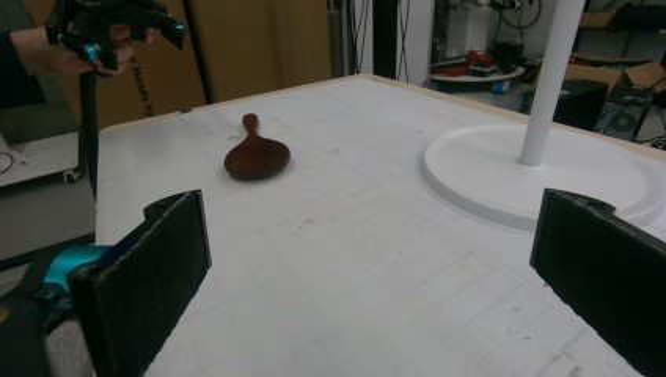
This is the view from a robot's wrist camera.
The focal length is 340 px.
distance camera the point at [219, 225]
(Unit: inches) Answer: 11.8 inches
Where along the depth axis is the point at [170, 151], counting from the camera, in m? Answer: 0.454 meters
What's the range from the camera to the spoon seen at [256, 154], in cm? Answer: 39.8 centimeters
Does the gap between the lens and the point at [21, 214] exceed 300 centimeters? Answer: no
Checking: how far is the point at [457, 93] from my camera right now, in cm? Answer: 275.4 centimeters
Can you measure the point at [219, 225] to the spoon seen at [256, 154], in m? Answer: 0.122 meters
